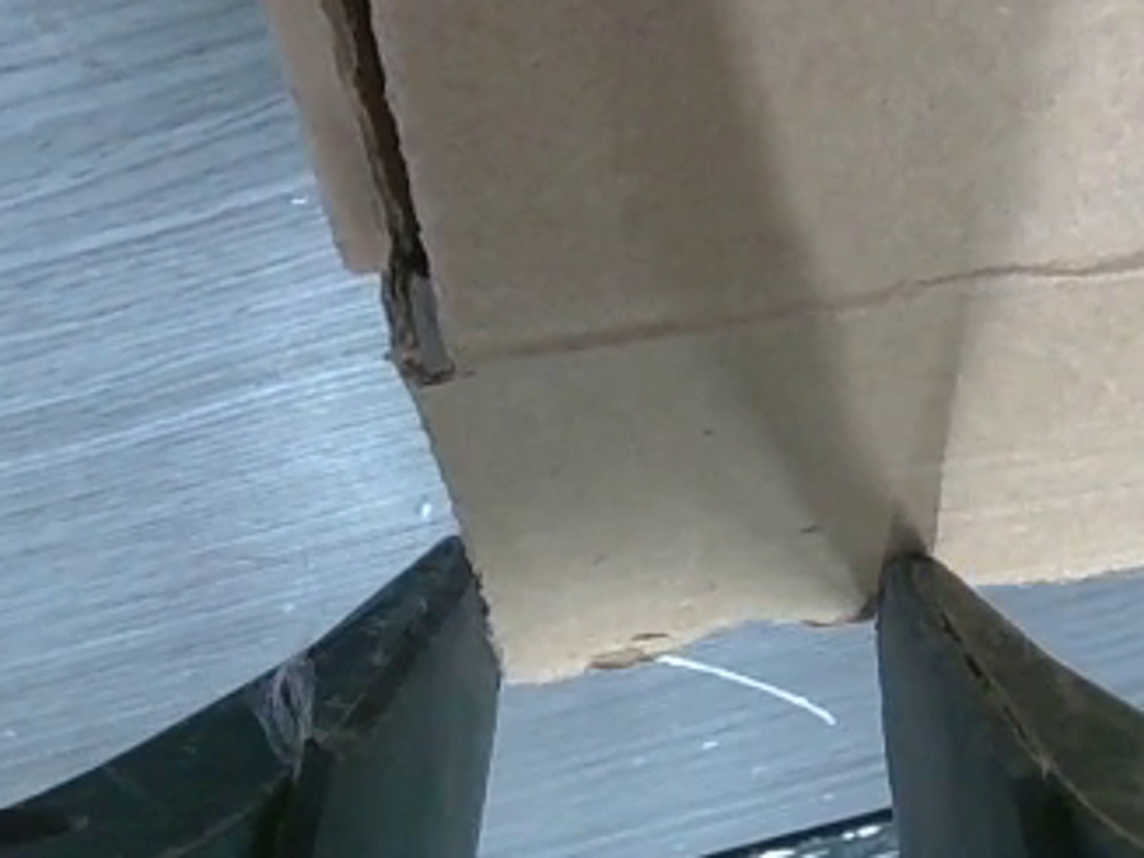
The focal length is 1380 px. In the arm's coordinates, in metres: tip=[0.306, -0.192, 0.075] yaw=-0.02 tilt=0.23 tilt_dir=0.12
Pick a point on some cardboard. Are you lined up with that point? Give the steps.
Cardboard: pixel (1072, 57)
Where the gripper would land: (677, 551)
Gap right in the picture ≈ 0.030 m
Gap up in the picture ≈ 0.063 m
Picture right, in the arm's axes = (cos(yaw), sin(yaw)) = (cos(-0.02), sin(-0.02)) = (1.000, -0.020)
Picture up, in the arm's axes = (-sin(yaw), cos(yaw)) = (0.020, 1.000)
Move = gap right * picture right + gap up * picture up = 0.030 * (1.000, -0.020) + 0.063 * (0.020, 1.000) = (0.031, 0.062) m
New position = tip + move = (0.306, -0.192) + (0.031, 0.062) = (0.337, -0.130) m
Distance to move = sqrt(0.031^2 + 0.062^2) = 0.069 m
Lined up (within 0.02 m)? 0.069 >= 0.02, so no
